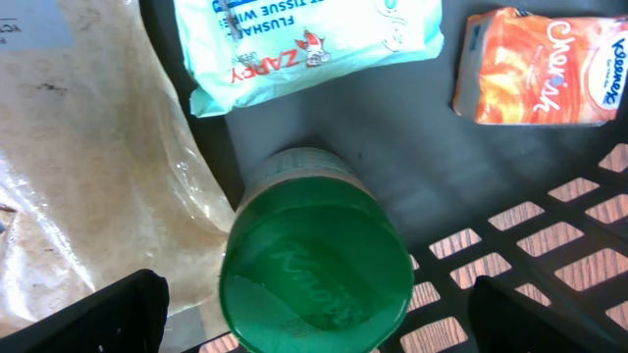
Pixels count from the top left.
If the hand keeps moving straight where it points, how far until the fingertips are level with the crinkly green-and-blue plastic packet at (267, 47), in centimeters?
Something like 7.8cm.
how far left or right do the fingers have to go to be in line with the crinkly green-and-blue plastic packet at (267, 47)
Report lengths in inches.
0.8in left, roughly.
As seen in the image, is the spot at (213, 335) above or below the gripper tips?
In the image, the spot at (213, 335) is below the gripper tips.
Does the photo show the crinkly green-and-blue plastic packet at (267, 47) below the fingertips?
No.
